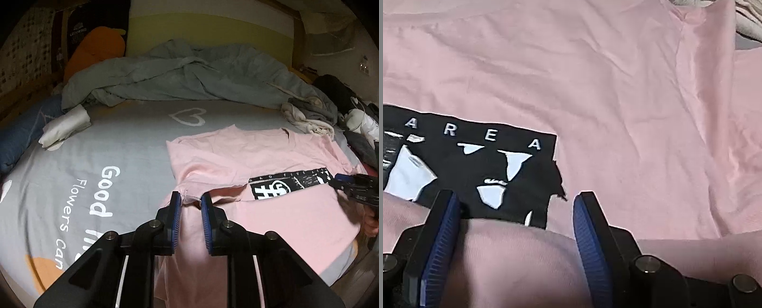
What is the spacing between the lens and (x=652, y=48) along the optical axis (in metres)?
0.181

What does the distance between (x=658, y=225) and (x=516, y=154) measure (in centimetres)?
6.3

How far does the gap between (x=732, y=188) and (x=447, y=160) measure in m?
0.120

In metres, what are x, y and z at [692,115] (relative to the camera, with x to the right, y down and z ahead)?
(0.059, -0.017, 0.156)

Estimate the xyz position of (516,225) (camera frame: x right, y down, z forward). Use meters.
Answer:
(-0.019, 0.026, 0.118)

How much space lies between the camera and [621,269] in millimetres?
83

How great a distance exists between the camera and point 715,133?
0.488ft

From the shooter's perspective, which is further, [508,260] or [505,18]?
[505,18]

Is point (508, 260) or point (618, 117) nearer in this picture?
point (508, 260)

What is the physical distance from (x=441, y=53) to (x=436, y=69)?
1.3 cm

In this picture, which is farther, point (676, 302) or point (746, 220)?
point (746, 220)

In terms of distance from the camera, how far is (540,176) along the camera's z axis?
130 mm

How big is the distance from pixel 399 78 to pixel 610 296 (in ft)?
0.471

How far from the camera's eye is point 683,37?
18.9cm

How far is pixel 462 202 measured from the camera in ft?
0.398

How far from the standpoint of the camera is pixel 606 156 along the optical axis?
138 millimetres

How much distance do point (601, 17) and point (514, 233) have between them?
0.144 metres

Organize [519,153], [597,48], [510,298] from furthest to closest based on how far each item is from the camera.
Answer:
[597,48] → [519,153] → [510,298]

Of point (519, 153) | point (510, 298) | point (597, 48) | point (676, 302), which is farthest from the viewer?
point (597, 48)

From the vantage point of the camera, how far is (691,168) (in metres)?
0.136

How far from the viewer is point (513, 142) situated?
0.137 metres

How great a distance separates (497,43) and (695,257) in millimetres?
145

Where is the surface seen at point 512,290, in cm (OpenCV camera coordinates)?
(-1.8, 4.5, 10.3)
